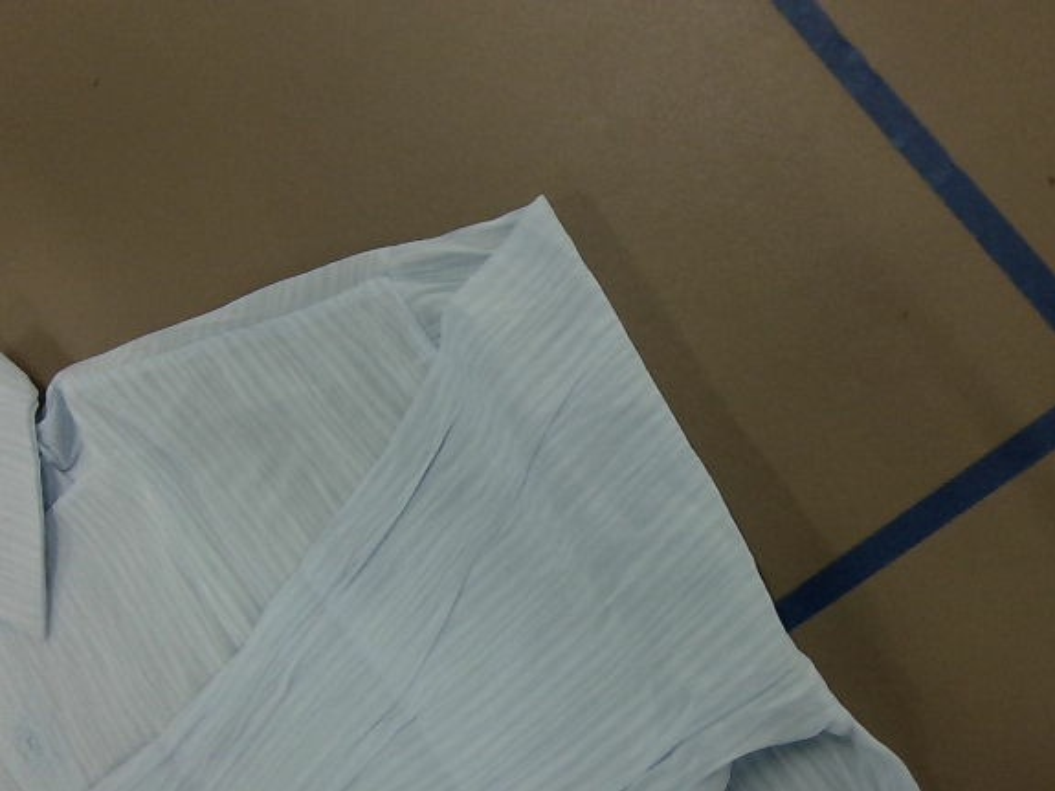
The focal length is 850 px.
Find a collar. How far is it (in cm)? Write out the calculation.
Location: (22, 514)
Edges: (23, 375), (23, 630)
Span in pixels = 630 − 375 = 255 px
Actual span ≈ 10.5 cm
Distance from the camera = focal length × actual span / span in pixels = 850 × 10.5 / 255 = 35.0 cm
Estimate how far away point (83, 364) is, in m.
0.339
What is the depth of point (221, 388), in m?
0.323
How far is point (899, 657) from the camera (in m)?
0.257
